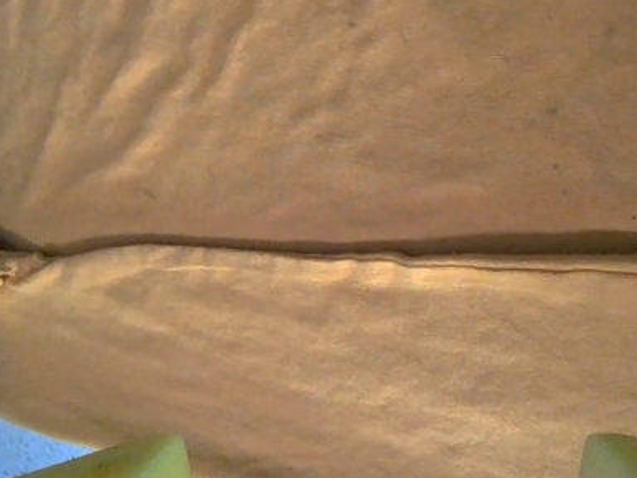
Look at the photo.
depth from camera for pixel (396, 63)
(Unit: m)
0.182 m
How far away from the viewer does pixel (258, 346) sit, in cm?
25.4 cm
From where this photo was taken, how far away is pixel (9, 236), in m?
0.339 m
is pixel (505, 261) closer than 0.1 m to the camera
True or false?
false
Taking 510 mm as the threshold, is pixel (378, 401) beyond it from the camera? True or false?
false
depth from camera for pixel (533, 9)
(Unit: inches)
6.1 in
